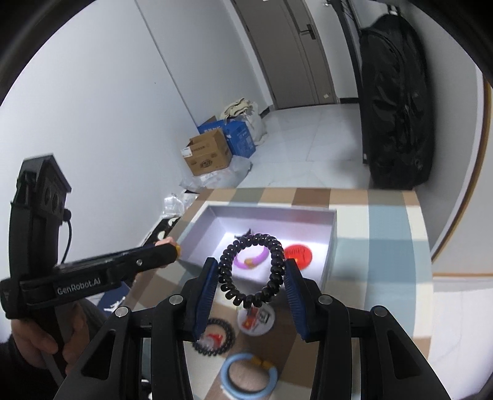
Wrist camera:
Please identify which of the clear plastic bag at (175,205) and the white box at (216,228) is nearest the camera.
white box
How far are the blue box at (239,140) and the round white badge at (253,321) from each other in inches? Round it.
51
